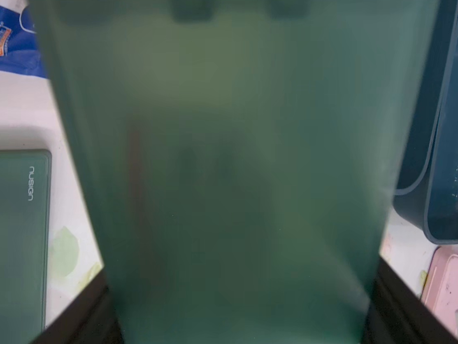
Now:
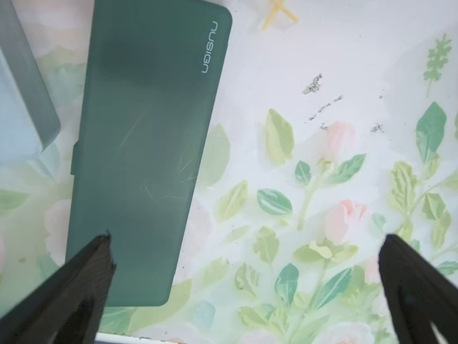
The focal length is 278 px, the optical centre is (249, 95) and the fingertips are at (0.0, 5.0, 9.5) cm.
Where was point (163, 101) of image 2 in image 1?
[2, 226]
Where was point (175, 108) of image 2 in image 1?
[14, 229]
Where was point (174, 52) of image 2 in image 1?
[5, 192]
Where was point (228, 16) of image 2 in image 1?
[47, 156]
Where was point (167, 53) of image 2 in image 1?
out of view
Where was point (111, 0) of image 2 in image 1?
out of view
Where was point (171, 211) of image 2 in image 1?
[25, 305]
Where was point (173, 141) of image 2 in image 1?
[16, 252]
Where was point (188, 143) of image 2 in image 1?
[29, 251]
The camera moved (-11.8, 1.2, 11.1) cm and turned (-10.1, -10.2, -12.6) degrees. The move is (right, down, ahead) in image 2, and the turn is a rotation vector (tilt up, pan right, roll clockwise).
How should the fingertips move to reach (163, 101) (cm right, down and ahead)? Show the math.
Match in image 1: (2, 226)
Lens distortion: small
Corrected for the turn = (2, 226) rotated by (10.1, 10.2, 12.6) degrees = (74, 117)
Parallax in x = 74 - 163 = -89 px
Pixels from centre = 74 - 249 = -175 px
Depth = (focal length * move right - pixels from centre * move ahead) / parallax = (278 * (-11.8) - (-175) * 11.1) / (-89) = (-3280.4 - (-1942.5)) / (-89) = -1337.9 / (-89) = 15.0 cm
Right of the camera = (x - centre x) * depth / focal length = (163 - 249) * 15.0 / 278 = -4.6 cm
Down from the camera = (y - centre y) * depth / focal length = (101 - 95) * 15.0 / 278 = 0.3 cm
From the fingertips = (right, down, depth) - fingertips = (-4.6, 0.3, 15.0) - (0.0, 5.0, 9.5) = (-4.6, -4.7, 5.5) cm
Between the fingers? no
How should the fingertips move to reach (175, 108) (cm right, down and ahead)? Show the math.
Match in image 1: (14, 229)
Lens distortion: small
Corrected for the turn = (14, 229) rotated by (10.1, 10.2, 12.6) degrees = (83, 122)
Parallax in x = 83 - 175 = -92 px
Pixels from centre = 83 - 249 = -166 px
Depth = (focal length * move right - pixels from centre * move ahead) / parallax = (278 * (-11.8) - (-166) * 11.1) / (-92) = (-3280.4 - (-1842.6)) / (-92) = -1437.8 / (-92) = 15.6 cm
Right of the camera = (x - centre x) * depth / focal length = (175 - 249) * 15.6 / 278 = -4.2 cm
Down from the camera = (y - centre y) * depth / focal length = (108 - 95) * 15.6 / 278 = 0.7 cm
From the fingertips = (right, down, depth) - fingertips = (-4.2, 0.7, 15.6) - (0.0, 5.0, 9.5) = (-4.2, -4.3, 6.1) cm
Between the fingers? no
